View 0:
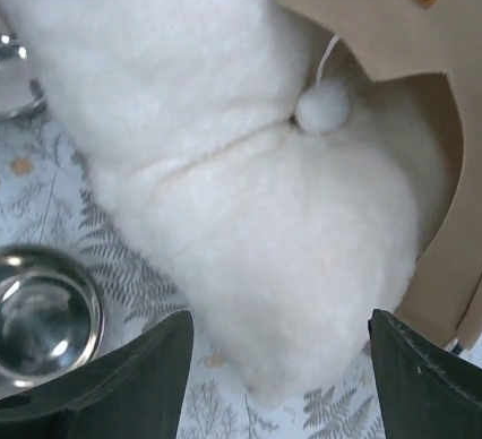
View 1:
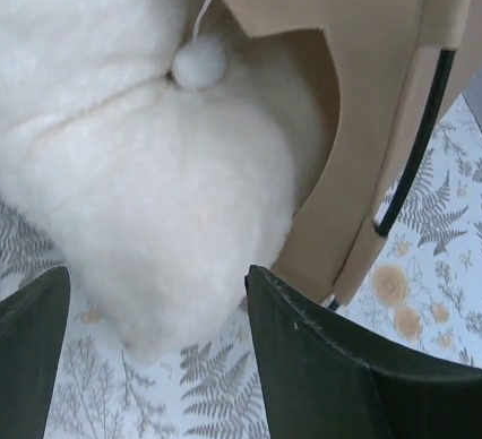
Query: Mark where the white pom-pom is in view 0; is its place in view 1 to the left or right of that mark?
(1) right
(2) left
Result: 2
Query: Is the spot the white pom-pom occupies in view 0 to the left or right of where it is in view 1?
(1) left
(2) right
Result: 2
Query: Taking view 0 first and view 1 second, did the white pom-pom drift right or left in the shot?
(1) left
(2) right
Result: 1
